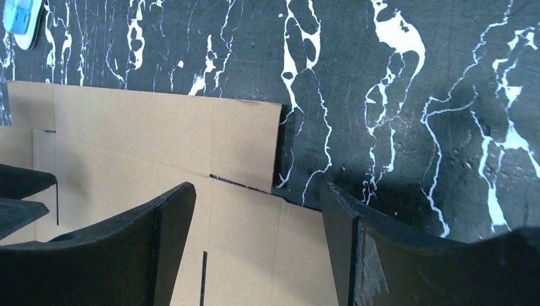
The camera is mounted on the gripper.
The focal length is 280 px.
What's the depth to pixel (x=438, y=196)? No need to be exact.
13 centimeters.
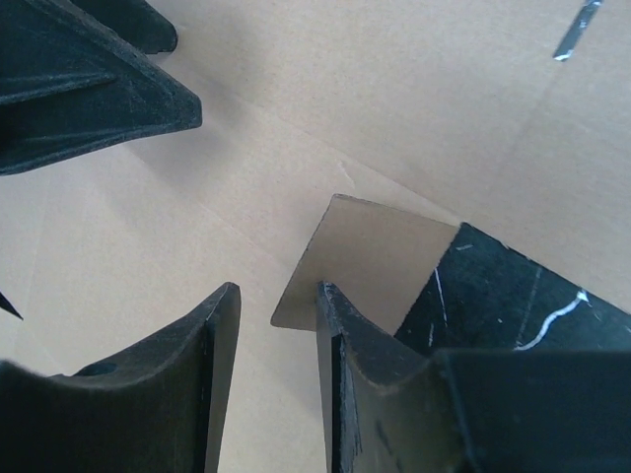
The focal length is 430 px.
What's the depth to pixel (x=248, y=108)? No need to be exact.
20 centimeters.
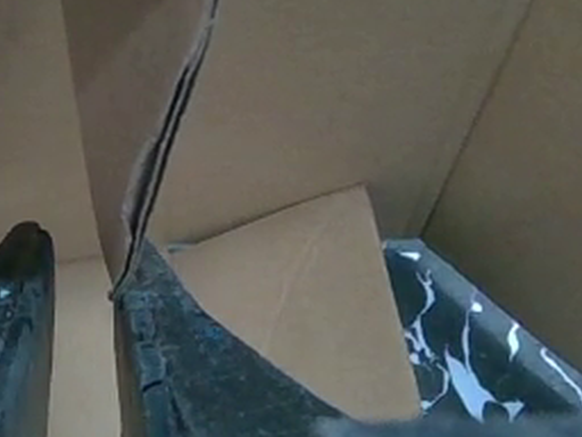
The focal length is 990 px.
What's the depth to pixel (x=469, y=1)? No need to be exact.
18 centimeters.
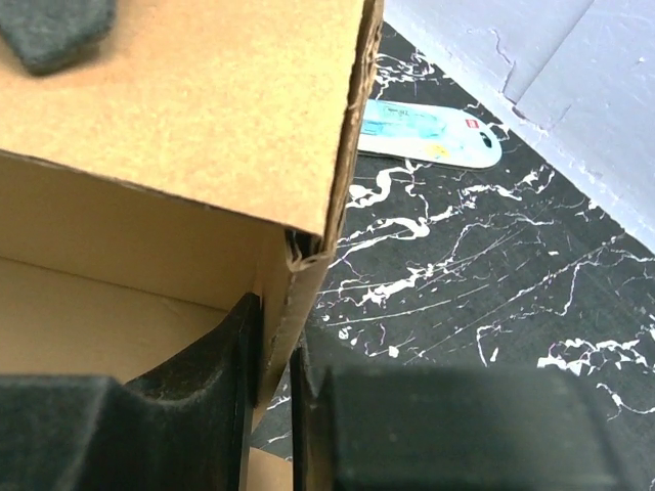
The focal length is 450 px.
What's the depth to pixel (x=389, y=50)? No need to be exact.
47 centimeters.
